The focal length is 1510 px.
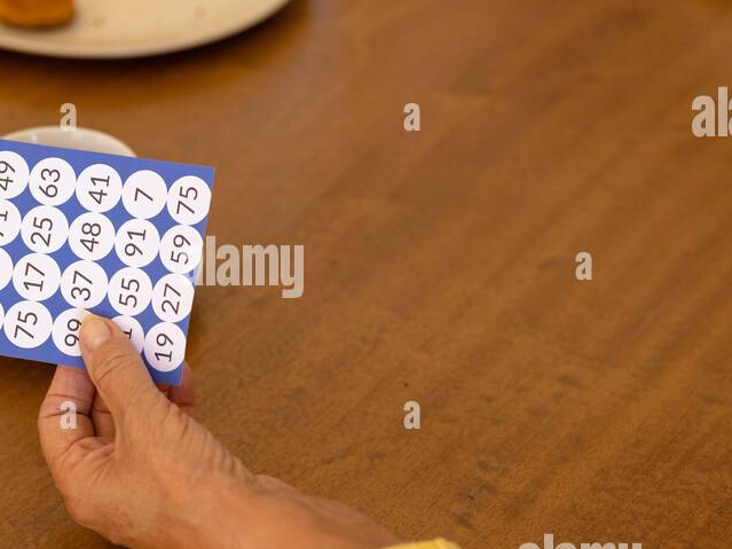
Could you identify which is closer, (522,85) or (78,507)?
(78,507)

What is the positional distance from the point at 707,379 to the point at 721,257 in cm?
14

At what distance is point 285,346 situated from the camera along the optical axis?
40.0 inches

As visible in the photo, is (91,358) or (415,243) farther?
(415,243)

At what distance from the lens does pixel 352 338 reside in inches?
40.3

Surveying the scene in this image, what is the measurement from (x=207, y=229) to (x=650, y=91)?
418 millimetres

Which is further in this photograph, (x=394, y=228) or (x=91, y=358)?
(x=394, y=228)

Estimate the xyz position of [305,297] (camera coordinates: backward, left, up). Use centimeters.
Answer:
(-106, 4, -2)

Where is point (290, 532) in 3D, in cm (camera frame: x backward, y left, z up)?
(-80, 4, -14)

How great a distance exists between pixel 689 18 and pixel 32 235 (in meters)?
0.73

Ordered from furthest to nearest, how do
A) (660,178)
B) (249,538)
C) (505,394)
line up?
1. (660,178)
2. (505,394)
3. (249,538)

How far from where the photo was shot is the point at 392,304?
106 centimetres

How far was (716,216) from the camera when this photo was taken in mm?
1160

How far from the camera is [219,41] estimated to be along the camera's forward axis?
1328mm

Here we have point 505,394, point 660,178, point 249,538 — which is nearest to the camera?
point 249,538

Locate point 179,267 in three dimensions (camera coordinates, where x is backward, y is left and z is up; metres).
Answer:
(-0.91, 0.11, 0.00)

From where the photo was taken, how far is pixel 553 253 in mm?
1110

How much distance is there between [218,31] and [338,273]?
322 millimetres

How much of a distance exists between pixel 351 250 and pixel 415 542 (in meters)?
0.33

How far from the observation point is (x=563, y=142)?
1.23m

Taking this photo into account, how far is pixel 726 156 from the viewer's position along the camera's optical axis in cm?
123

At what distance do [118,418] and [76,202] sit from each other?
146 mm

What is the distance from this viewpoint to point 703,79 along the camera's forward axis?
4.31 ft
